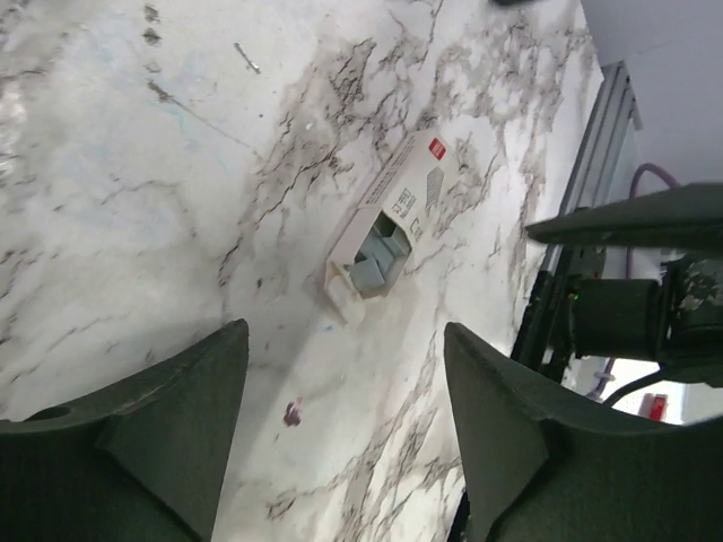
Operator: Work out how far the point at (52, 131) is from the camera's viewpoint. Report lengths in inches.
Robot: ~4.6 in.
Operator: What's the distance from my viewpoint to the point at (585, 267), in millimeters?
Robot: ~385 mm.
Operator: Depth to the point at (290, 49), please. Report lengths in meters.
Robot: ~0.173 m.
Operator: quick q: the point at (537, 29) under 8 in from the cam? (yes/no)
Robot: No.
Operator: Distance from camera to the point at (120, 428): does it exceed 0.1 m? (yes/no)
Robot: No.
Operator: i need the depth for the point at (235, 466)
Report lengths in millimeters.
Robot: ~154 mm.
